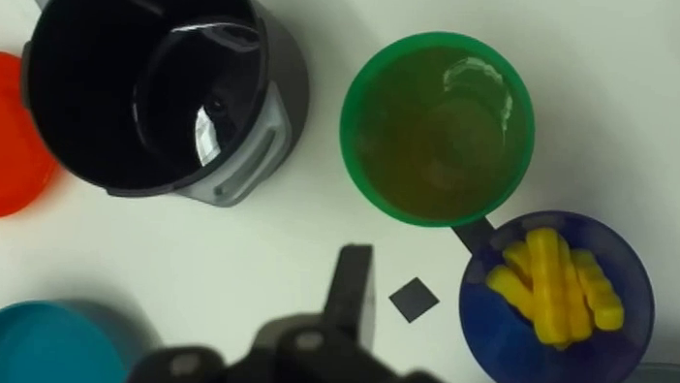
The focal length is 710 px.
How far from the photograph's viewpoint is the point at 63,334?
436mm

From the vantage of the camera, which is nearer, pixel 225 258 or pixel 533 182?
pixel 533 182

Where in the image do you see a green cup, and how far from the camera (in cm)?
(436,209), 30.6 cm

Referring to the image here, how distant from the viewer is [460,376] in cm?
36.7

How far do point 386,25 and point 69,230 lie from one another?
0.718 ft

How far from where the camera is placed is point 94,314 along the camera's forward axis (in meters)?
0.415

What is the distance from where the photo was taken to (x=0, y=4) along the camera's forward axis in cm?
44.4

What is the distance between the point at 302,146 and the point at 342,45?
0.059 metres

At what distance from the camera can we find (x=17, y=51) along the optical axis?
17.38 inches

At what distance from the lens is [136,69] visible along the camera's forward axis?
402 millimetres

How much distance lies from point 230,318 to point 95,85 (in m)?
0.142

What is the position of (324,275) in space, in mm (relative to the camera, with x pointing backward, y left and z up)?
(-389, 8, -46)

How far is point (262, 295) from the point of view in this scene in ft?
1.309

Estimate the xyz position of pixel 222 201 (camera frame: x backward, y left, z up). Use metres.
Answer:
(-0.317, 0.050, -0.004)

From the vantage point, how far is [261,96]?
1.007 feet

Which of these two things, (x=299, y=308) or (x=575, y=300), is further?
(x=299, y=308)

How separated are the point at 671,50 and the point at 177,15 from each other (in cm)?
25.5

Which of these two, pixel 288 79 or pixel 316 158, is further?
pixel 316 158
